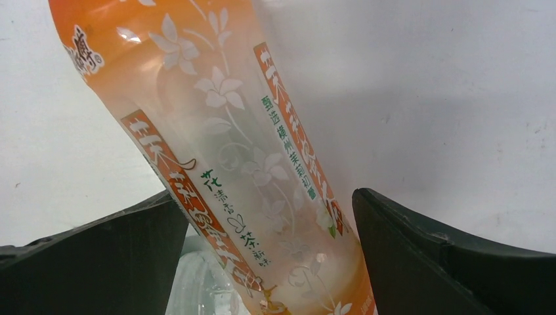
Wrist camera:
Prompt: Depth of the spot at 436,48 from the viewer, in cm? Digits only.
Response: 13.0

Prompt: Say whether the spot at 340,87 is located less than 30 centimeters from the camera that shot this.
Response: Yes.

Prompt: Find the depth of the spot at 188,159. Use cm. Digits only.
Response: 9.2

Prompt: Estimate the true distance between the spot at 27,211 and the spot at 171,148. Use cm. Digits only.
Response: 16.4

Prompt: i need the depth for the spot at 69,161
Use cm. Digits only.
Response: 16.5

Prompt: Farther one, the spot at 171,148 or the spot at 379,218?
Response: spot at 379,218

